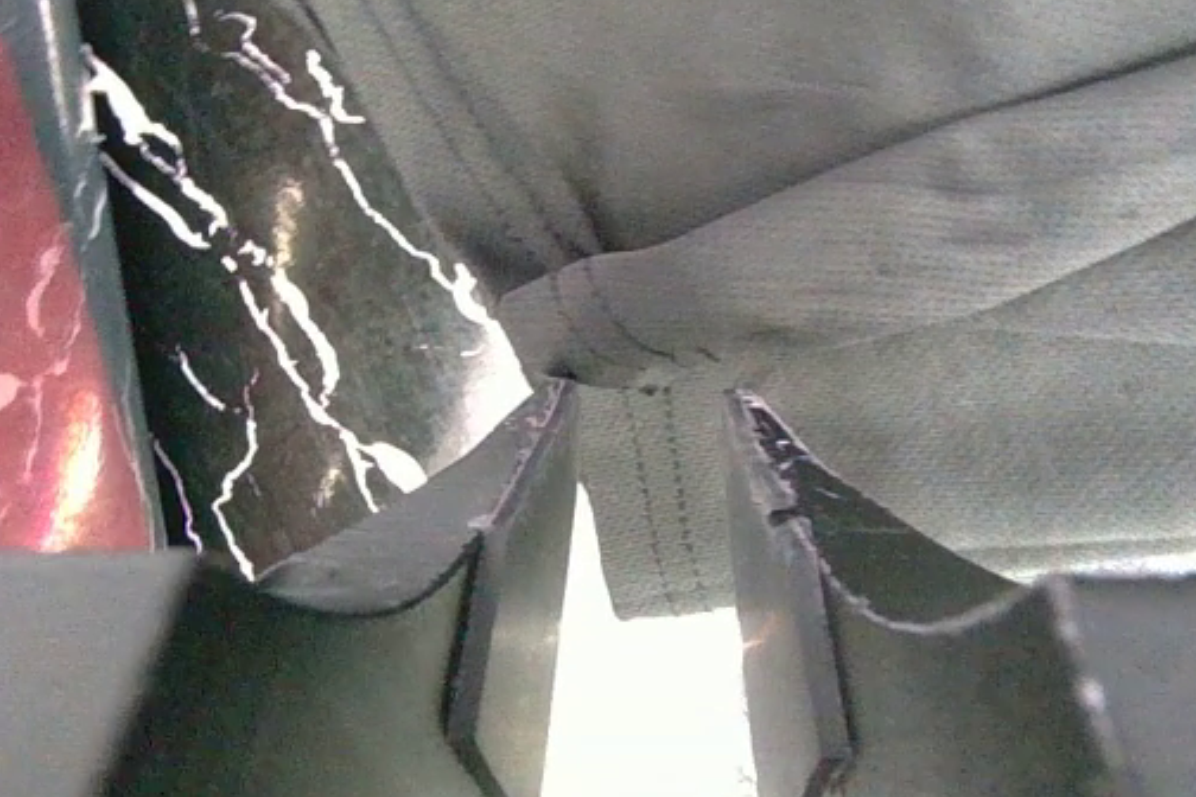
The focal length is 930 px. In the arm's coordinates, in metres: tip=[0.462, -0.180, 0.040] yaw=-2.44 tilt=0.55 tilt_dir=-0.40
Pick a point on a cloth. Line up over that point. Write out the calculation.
Cloth: pixel (924, 77)
Going straight down, the gripper lands at: (666, 380)
Error right in the image ≈ 0.037 m
Error up in the image ≈ 0.053 m
Image right, in the arm's axes = (cos(yaw), sin(yaw)) = (cos(-2.44), sin(-2.44)) = (-0.764, -0.645)
Image up, in the arm's axes = (-sin(yaw), cos(yaw)) = (0.645, -0.764)
Move = error right × image right + error up × image up = 0.037 × (-0.764, -0.645) + 0.053 × (0.645, -0.764) = (0.006, -0.064) m
Goal = tip + move = (0.462, -0.180) + (0.006, -0.064) = (0.468, -0.244) m
Length of the move = √(0.006² + (-0.064)²) = 0.064 m
Lined up to begin with (within 0.02 m)? 0.064 ≥ 0.02, so no
